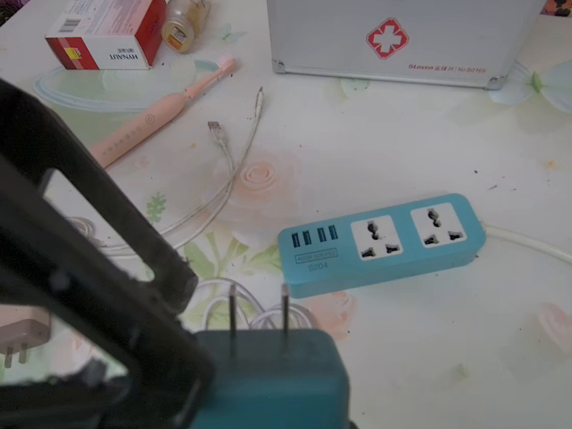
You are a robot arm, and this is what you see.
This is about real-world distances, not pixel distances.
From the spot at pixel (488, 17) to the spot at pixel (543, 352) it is 11.0 inches.
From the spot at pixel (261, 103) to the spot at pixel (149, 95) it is 5.7 inches.
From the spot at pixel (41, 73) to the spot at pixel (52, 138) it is 18.8 inches.
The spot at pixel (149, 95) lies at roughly 16.8 inches from the camera.
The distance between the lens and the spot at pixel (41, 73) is 18.4 inches.
